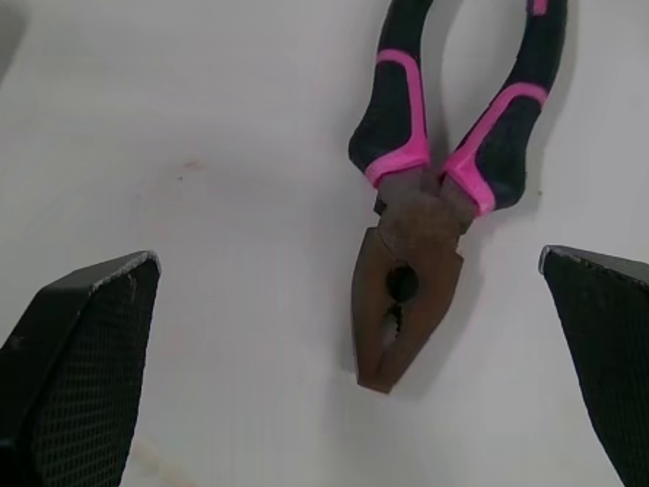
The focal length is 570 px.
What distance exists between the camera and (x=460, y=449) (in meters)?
0.146

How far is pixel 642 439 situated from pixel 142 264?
0.253ft

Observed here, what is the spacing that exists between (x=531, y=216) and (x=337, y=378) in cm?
7.4

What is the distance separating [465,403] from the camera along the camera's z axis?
0.150 metres

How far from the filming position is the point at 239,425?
147mm

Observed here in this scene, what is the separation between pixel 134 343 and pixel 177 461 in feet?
0.224

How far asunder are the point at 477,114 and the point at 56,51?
14.6 cm

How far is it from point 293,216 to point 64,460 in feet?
0.377

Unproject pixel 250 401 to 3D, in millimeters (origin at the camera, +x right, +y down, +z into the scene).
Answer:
(-20, 41, 150)

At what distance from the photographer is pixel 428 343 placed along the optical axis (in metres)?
0.156

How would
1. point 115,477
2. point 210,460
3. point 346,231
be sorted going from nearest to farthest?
point 115,477
point 210,460
point 346,231

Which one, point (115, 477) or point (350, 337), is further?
point (350, 337)

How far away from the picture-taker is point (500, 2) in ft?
0.660

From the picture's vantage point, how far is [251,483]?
0.142 metres

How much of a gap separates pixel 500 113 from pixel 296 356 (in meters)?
0.092

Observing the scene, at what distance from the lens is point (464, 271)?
16.4 centimetres

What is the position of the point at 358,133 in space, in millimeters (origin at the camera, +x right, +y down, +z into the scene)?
(10, -33, 171)

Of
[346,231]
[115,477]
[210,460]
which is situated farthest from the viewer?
[346,231]

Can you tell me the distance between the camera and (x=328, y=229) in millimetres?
169

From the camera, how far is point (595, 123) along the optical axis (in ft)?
0.598

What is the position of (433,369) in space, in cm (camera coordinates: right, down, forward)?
(2.9, 3.3, 15.3)

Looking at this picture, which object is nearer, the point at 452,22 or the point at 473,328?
the point at 473,328

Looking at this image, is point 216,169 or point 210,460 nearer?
point 210,460
